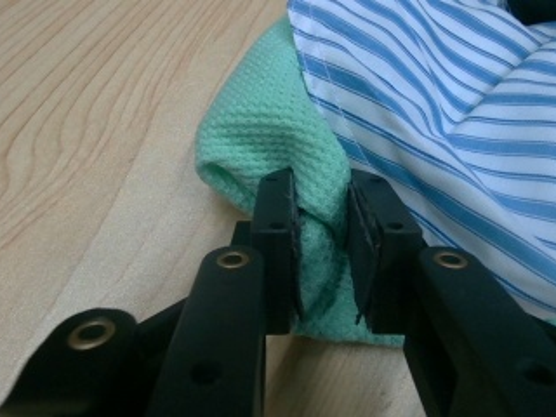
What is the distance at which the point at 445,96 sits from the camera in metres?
0.12

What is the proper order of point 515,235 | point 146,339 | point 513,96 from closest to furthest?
1. point 146,339
2. point 515,235
3. point 513,96

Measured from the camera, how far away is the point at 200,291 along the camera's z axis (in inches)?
2.54

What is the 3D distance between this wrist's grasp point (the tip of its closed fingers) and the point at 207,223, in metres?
0.04

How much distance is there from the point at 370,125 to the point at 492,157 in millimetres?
37

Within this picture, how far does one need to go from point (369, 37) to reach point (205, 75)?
59 millimetres

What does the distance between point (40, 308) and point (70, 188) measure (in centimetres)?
3.6

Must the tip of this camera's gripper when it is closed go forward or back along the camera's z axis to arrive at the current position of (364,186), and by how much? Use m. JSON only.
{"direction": "back", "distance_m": 0.020}

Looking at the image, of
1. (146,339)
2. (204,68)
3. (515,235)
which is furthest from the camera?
(204,68)

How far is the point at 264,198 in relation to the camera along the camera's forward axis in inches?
3.38

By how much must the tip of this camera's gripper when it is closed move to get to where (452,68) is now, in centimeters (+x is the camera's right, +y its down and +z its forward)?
(4.4, -4.9, 1.2)

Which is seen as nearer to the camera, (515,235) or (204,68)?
(515,235)

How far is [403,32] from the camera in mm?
120

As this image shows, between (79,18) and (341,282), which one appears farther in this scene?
(79,18)

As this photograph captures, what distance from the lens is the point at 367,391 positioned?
0.317 ft

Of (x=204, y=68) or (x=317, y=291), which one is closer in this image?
(x=317, y=291)

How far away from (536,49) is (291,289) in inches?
4.79

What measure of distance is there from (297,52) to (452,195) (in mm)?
57

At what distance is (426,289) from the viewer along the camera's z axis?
64 mm

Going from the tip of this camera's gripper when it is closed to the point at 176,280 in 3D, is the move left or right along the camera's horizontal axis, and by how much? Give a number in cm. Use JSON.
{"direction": "left", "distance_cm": 4.3}

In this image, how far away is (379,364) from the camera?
99mm

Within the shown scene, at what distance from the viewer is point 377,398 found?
3.78 inches

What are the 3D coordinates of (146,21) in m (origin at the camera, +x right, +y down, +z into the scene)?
(-0.050, -0.072, 0.147)

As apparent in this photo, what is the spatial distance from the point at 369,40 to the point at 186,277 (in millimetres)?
88

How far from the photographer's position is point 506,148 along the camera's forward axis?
10.4 centimetres

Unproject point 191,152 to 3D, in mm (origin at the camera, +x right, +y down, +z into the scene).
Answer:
(-28, -18, 124)

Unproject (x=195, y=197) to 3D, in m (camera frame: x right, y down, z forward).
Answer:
(-0.025, -0.003, 0.117)
